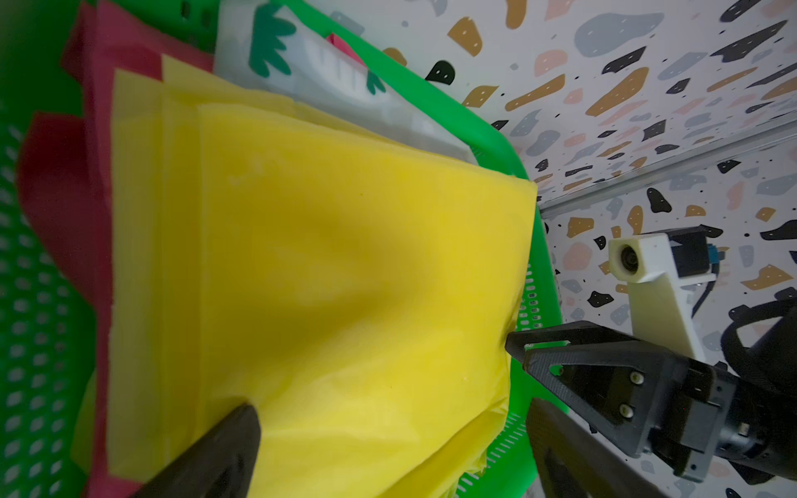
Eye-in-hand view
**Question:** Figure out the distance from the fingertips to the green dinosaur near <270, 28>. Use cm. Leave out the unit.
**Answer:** 13.9

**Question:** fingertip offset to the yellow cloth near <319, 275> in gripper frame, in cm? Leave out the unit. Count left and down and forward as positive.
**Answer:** [2.9, -3.3, 3.1]

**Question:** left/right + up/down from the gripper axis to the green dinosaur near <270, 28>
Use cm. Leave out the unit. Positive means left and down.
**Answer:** [4.6, -11.2]

